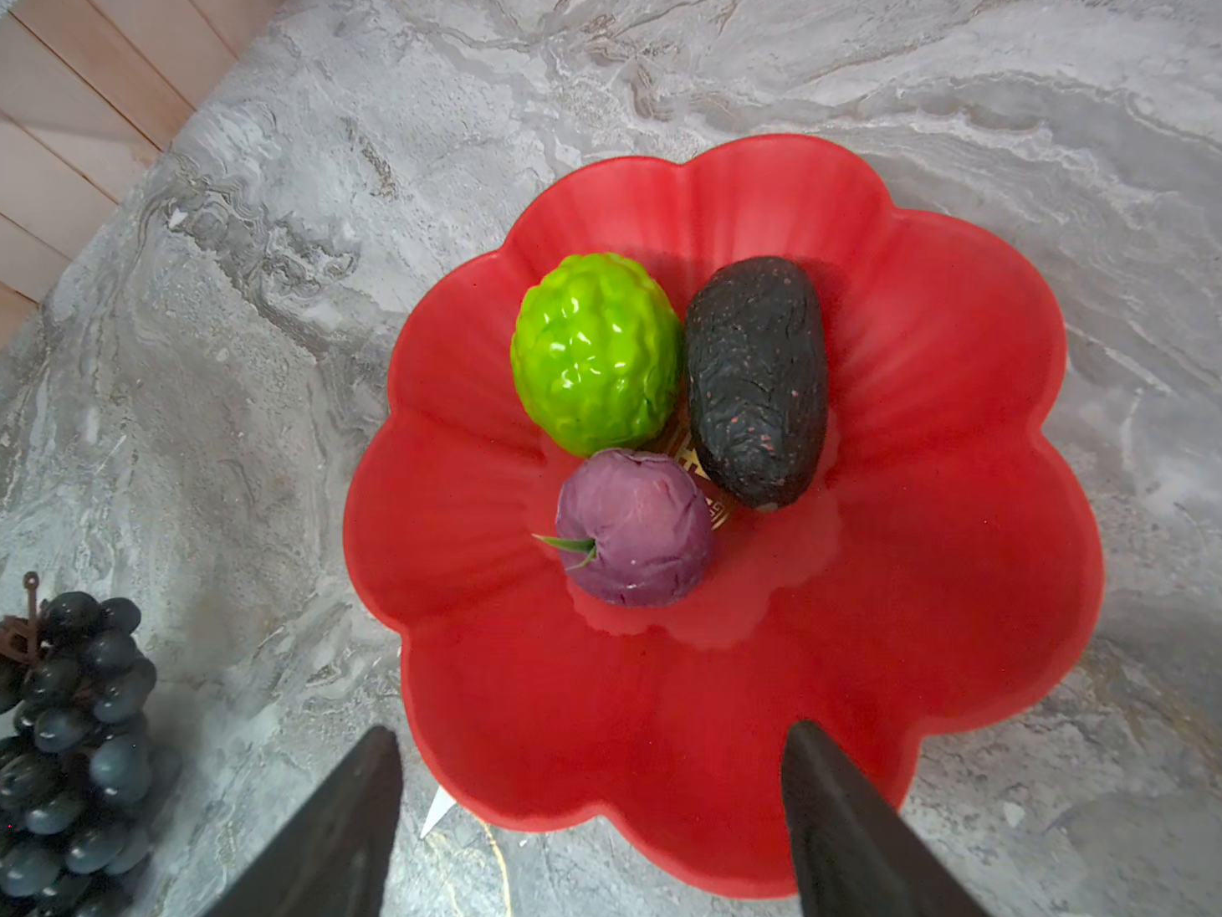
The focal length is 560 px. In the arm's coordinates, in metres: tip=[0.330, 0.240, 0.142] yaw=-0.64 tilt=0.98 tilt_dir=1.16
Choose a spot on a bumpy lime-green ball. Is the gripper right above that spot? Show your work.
Bumpy lime-green ball: at (595, 350)
Going straight down, the gripper lands at: (682, 747)
Error right in the picture ≈ -0.013 m
Error up in the picture ≈ 0.118 m
Picture right, in the arm's axes = (cos(yaw), sin(yaw)) = (cos(-0.64), sin(-0.64)) = (0.802, -0.597)
Picture up, in the arm's axes = (-sin(yaw), cos(yaw)) = (0.597, 0.802)
Move = error right × picture right + error up × picture up = -0.013 × (0.802, -0.597) + 0.118 × (0.597, 0.802) = (0.060, 0.102) m
New position = tip + move = (0.330, 0.240) + (0.060, 0.102) = (0.390, 0.342) m
Length of the move = √(0.060² + 0.102²) = 0.118 m
Lined up (within 0.02 m)? 0.118 ≥ 0.02, so no
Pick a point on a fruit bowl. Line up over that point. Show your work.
Fruit bowl: at (951, 428)
Going straight down, the gripper lands at: (682, 747)
Error right in the picture ≈ 0.099 m
Error up in the picture ≈ 0.088 m
Picture right, in the arm's axes = (cos(yaw), sin(yaw)) = (cos(-0.64), sin(-0.64)) = (0.802, -0.597)
Picture up, in the arm's axes = (-sin(yaw), cos(yaw)) = (0.597, 0.802)
Move = error right × picture right + error up × picture up = 0.099 × (0.802, -0.597) + 0.088 × (0.597, 0.802) = (0.132, 0.011) m
New position = tip + move = (0.330, 0.240) + (0.132, 0.011) = (0.462, 0.251) m
Length of the move = √(0.132² + 0.011²) = 0.132 m
Lined up before moving (within 0.02 m)? 0.132 ≥ 0.02, so no
